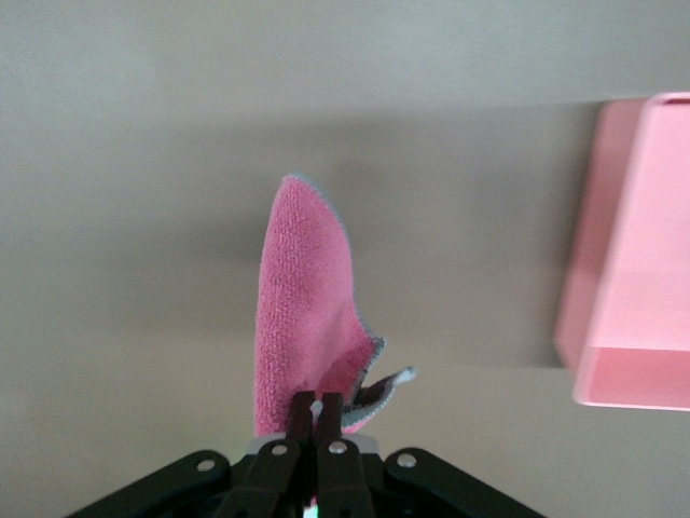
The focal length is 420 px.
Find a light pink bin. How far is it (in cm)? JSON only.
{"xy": [623, 318], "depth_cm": 51.5}
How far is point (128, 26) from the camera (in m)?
0.449
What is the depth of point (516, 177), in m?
0.466
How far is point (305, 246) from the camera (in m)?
0.177
